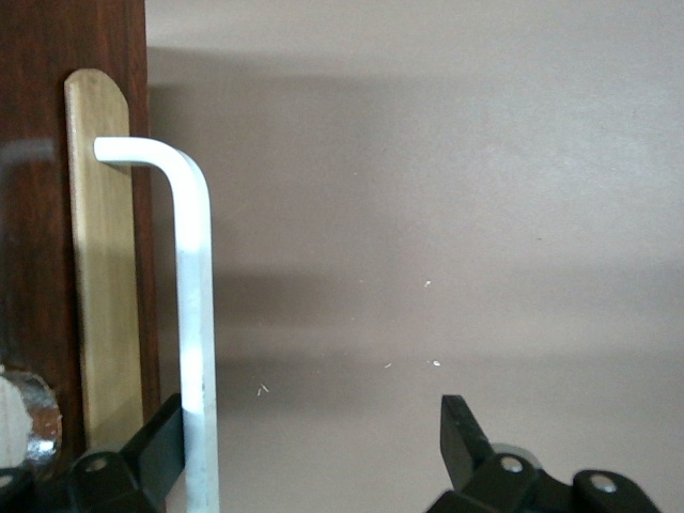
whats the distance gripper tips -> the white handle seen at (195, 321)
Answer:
approx 2.6 in
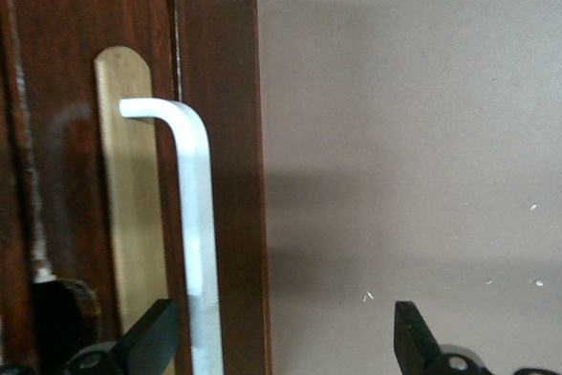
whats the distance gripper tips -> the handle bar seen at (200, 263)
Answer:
approx 1.9 in
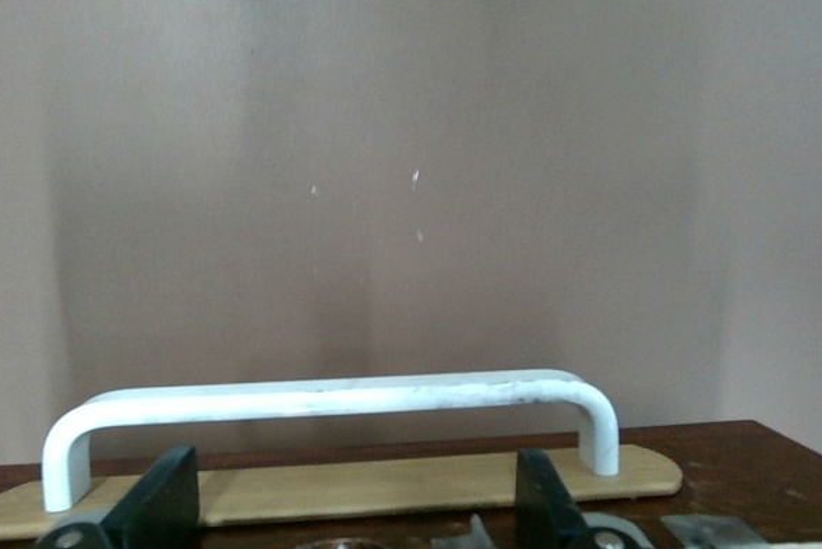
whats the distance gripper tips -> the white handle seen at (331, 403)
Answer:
approx 1.0 in
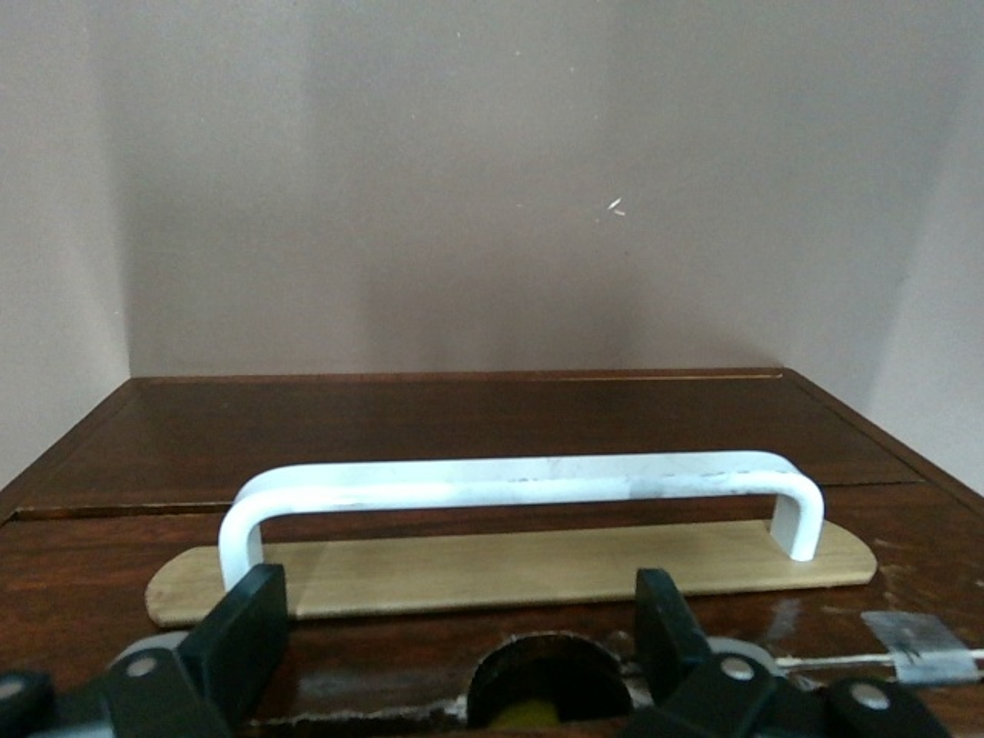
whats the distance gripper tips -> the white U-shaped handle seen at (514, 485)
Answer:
approx 1.5 in
